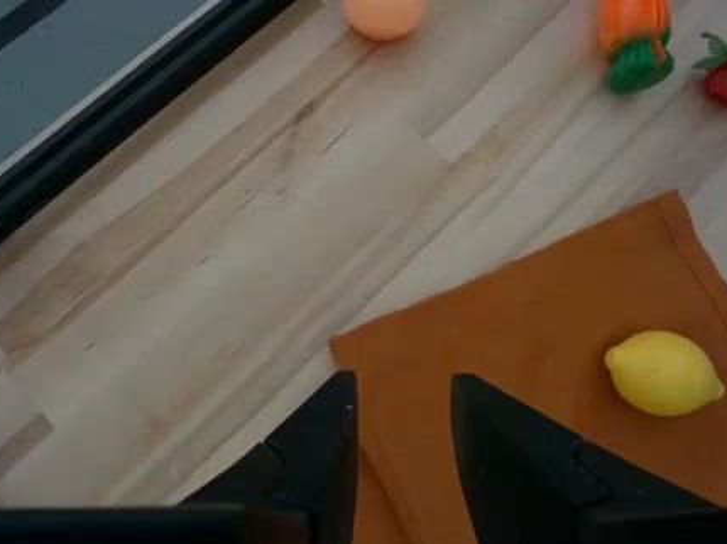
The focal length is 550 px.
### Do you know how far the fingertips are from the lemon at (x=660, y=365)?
Measured at the fingertips, my distance to the lemon at (x=660, y=365) is 21.8cm.

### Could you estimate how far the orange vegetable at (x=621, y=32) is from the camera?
The distance between the lens and the orange vegetable at (x=621, y=32) is 33.2cm.

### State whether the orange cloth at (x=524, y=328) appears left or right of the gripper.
The lateral correction needed for the orange cloth at (x=524, y=328) is to the right.

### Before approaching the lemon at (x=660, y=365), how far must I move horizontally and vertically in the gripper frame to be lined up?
To center the lemon at (x=660, y=365) on the tool axis, the gripper moves 14.2cm to the right and 6.5cm down.

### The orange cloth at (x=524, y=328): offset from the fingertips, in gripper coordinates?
The fingertips will meet the orange cloth at (x=524, y=328) after a gripper-frame move of 8.4cm to the right, 6.0cm down and 19.0cm forward.

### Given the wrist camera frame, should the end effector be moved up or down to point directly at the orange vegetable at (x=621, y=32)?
From the wrist cam's viewpoint, getting the tool on the orange vegetable at (x=621, y=32) means going up.

